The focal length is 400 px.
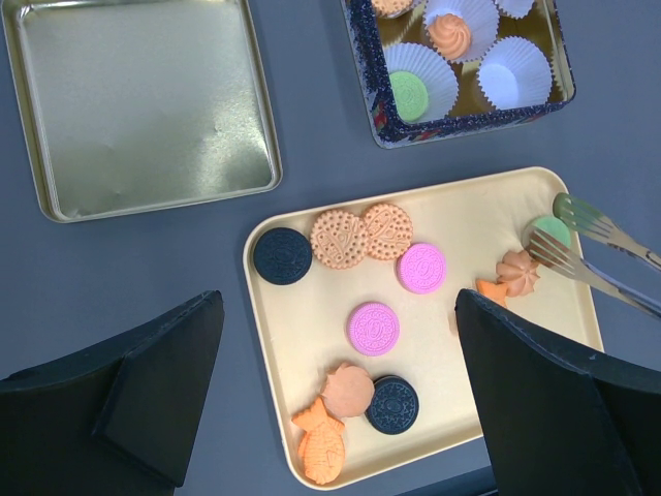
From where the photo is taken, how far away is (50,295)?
0.952ft

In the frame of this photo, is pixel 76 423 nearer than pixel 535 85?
Yes

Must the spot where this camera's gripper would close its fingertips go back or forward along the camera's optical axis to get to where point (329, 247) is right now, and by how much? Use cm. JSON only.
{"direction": "forward", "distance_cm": 17.4}

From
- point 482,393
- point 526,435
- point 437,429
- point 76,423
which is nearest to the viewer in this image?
point 76,423

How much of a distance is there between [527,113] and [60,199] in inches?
14.81

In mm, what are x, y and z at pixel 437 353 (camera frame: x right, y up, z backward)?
(89, -92, -353)

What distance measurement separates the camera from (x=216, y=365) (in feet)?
1.025

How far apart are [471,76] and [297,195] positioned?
18.5 centimetres

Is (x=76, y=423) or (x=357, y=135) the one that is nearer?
(x=76, y=423)

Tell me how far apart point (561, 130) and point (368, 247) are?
239 millimetres

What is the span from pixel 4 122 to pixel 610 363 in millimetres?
381

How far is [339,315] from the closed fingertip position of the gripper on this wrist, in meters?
0.190

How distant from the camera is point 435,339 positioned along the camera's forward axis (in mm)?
353

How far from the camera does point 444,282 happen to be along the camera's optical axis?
35.8 centimetres

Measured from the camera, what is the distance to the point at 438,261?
1.152 feet

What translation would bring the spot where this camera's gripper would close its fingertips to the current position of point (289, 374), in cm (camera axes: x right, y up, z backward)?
(-3.8, -8.2, -17.4)

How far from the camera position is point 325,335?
0.332 metres

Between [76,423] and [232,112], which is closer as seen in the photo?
[76,423]

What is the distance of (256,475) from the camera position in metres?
0.313

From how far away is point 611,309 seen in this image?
0.400 meters

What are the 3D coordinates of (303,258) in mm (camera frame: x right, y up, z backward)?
(-26, -8, -319)

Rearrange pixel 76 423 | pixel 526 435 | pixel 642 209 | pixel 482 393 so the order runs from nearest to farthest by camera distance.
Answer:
pixel 76 423 < pixel 526 435 < pixel 482 393 < pixel 642 209

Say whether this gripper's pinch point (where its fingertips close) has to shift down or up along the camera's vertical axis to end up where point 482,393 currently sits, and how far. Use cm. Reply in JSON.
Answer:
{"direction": "down", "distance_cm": 2.5}

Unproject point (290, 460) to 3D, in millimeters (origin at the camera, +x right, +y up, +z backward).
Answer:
(-35, -162, -307)

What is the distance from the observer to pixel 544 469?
0.278 ft

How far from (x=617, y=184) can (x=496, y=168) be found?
14.1 cm

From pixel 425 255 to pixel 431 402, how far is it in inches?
5.03
